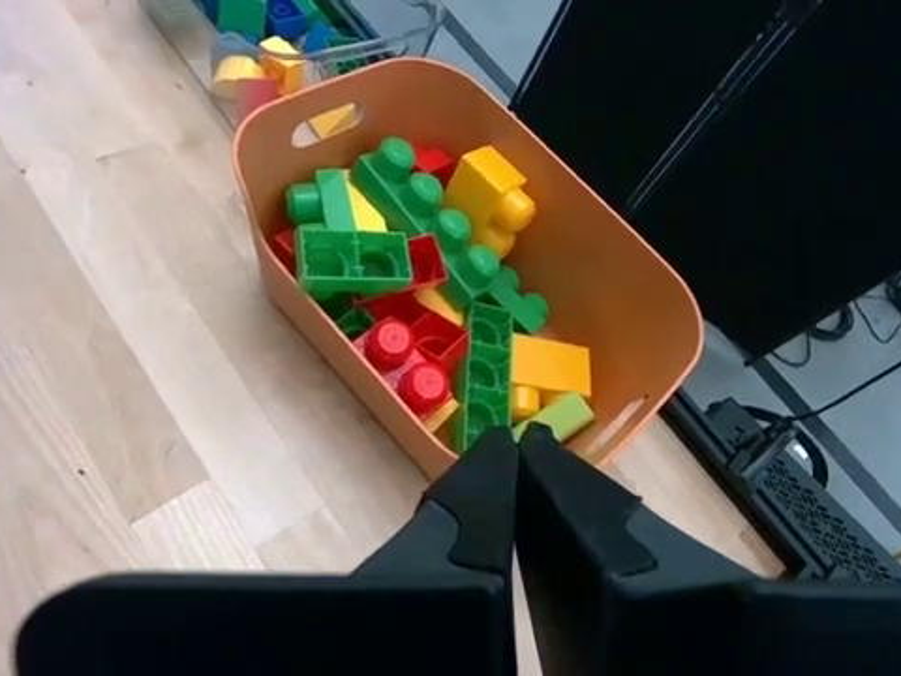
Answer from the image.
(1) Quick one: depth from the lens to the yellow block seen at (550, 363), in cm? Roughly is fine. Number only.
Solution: 43
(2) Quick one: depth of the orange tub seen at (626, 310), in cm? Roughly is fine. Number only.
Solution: 41
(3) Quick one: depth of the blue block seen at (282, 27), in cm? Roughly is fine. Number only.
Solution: 52
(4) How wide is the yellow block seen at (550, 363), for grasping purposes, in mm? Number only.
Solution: 36
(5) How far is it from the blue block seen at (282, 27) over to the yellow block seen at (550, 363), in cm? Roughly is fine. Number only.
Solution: 37
